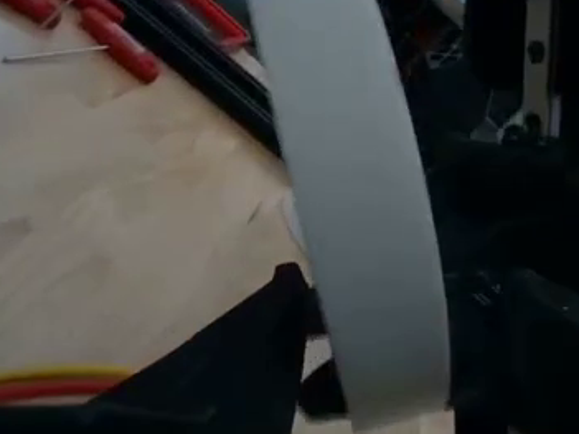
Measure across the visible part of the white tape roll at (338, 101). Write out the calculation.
True size: about 1.9 cm
Edge pixels: (292, 180), (416, 151)
Size in pixels = sqrt((416 - 292)^2 + (180 - 151)^2) = 127 px
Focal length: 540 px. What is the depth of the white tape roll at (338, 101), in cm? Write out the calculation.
Depth = focal length * true size / size in pixels = 540 * 1.9 / 127 = 8.1 cm
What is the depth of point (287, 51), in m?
0.083
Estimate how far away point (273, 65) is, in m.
0.082
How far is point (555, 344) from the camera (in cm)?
8.4
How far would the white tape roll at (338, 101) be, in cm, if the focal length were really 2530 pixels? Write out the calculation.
Depth = focal length * true size / size in pixels = 2530 * 1.9 / 127 = 37.9 cm
